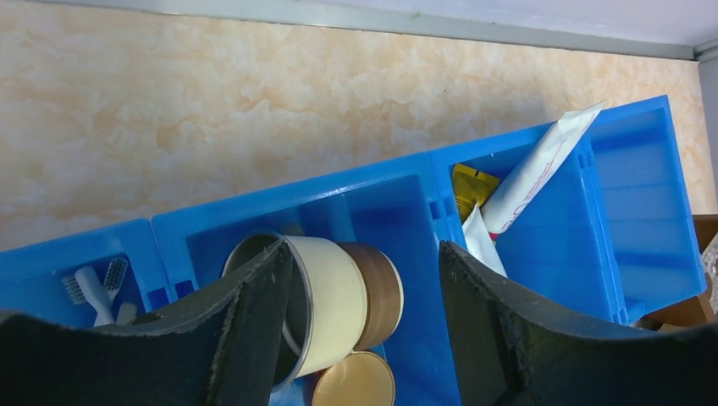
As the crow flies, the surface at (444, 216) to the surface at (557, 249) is 6.3 in.
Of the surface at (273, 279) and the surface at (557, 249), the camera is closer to the surface at (273, 279).
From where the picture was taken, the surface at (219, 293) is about 3.6 in away.
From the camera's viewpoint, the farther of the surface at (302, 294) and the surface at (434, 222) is the surface at (434, 222).
